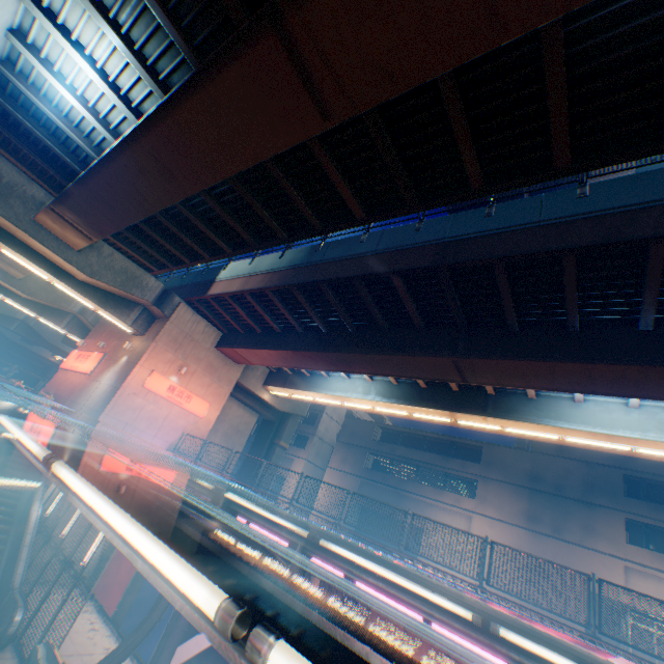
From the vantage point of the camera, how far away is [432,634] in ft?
26.7

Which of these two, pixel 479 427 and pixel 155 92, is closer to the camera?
pixel 155 92

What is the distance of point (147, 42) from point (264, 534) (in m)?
15.4

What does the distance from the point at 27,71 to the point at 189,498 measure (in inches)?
557

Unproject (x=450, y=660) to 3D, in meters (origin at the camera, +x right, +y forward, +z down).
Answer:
(2.93, 8.18, 8.09)

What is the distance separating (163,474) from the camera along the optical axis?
12383 millimetres

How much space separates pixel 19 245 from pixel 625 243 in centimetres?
2397

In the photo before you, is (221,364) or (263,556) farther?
(221,364)

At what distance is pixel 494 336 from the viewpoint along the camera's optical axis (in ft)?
40.4

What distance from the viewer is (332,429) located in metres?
43.2

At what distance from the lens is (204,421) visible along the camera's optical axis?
72.0 ft

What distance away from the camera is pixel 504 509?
87.8ft

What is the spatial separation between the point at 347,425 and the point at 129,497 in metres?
38.6

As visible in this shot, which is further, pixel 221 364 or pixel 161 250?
pixel 221 364

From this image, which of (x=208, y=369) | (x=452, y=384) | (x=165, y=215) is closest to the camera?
(x=165, y=215)

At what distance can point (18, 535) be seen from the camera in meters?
13.7

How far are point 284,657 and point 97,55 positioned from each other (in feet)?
44.5

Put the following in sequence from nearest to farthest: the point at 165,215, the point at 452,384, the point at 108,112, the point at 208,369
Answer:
the point at 108,112, the point at 165,215, the point at 452,384, the point at 208,369

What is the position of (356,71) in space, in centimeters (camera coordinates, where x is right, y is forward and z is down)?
(43, 586, -460)

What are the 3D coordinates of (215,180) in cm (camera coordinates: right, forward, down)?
(-328, 932, -427)

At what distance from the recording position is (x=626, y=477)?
81.2 ft

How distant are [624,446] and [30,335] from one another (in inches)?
2353

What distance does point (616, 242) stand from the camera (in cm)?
826
